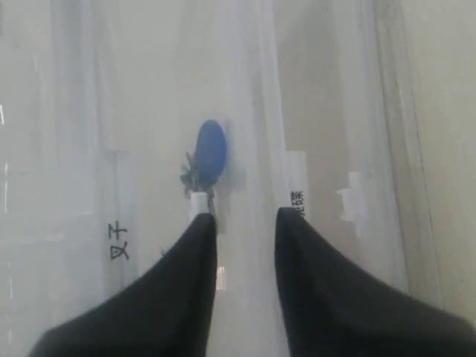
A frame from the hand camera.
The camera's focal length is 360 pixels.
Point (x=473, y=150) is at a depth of 14.3 cm.
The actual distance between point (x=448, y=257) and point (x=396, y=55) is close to 9.7 cm.
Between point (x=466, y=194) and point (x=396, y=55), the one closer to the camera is point (x=466, y=194).
